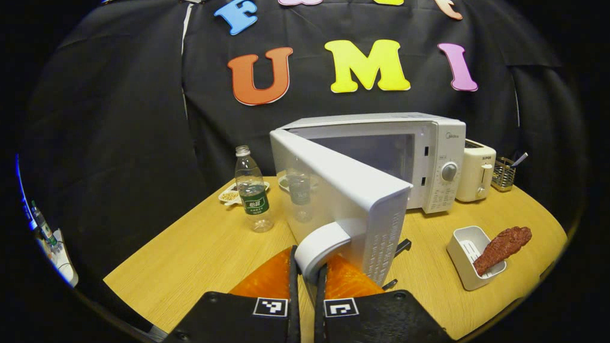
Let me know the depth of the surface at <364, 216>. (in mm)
Roughly 98 mm from the viewpoint.
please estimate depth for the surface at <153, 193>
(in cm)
I'd say 64.3 cm.
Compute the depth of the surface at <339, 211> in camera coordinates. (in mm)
Close to 124 mm.
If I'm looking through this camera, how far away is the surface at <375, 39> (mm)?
About 606 mm from the camera.
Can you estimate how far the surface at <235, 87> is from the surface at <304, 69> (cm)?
~31.2 cm
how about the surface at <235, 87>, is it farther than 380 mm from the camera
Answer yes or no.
Yes
